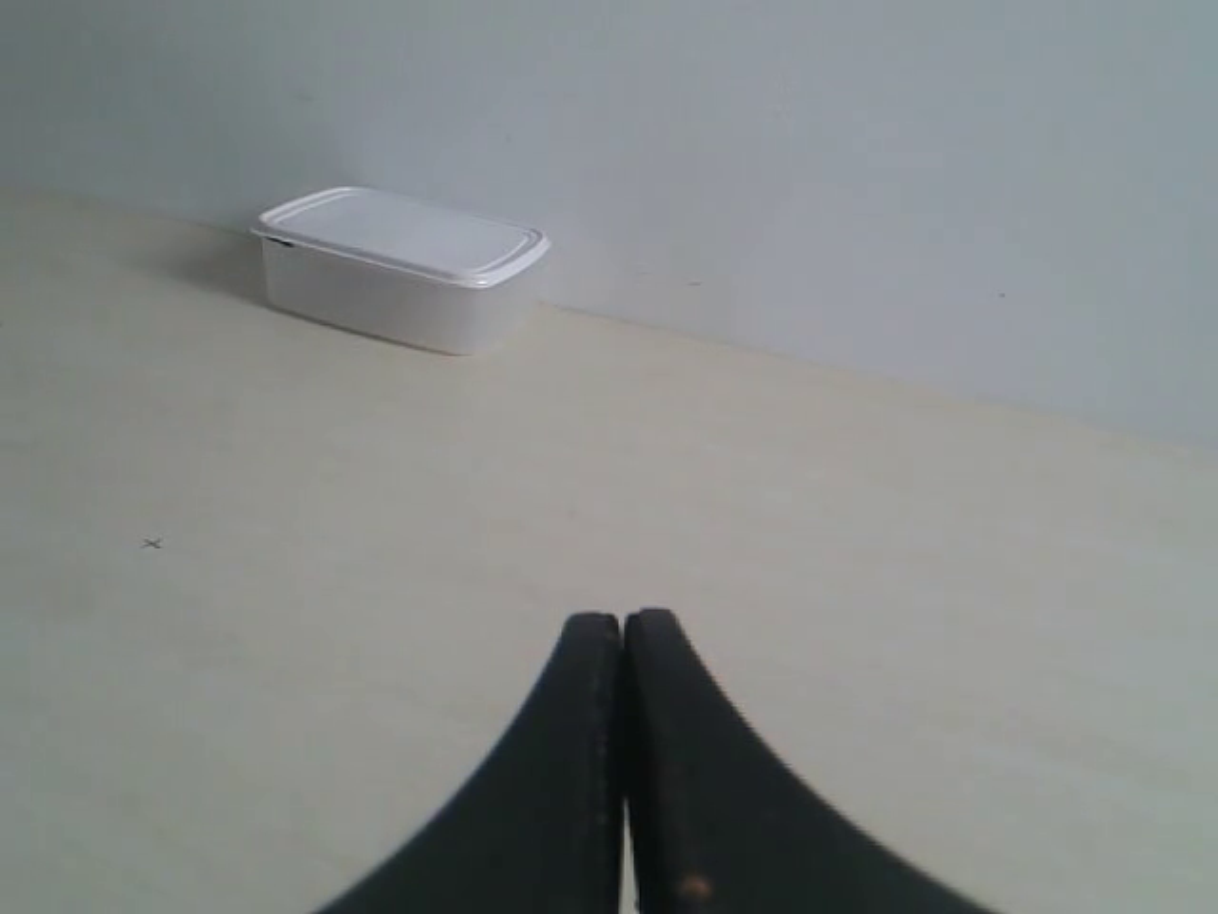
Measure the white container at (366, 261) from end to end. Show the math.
Physical span ≈ 19.6 cm
Endpoints: (255, 233), (533, 302)
Apparent span = √((533 - 255)² + (302 - 233)²) = 286 px
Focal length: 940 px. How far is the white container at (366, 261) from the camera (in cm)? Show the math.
Distance from the camera = focal length · physical span / apparent span = 940 · 19.6 / 286 = 64.4 cm
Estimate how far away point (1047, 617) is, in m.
0.470
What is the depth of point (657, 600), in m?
0.446
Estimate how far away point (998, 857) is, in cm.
34.2
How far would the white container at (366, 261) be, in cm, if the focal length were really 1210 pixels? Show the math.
Distance from the camera = focal length · physical span / apparent span = 1210 · 19.6 / 286 = 82.9 cm
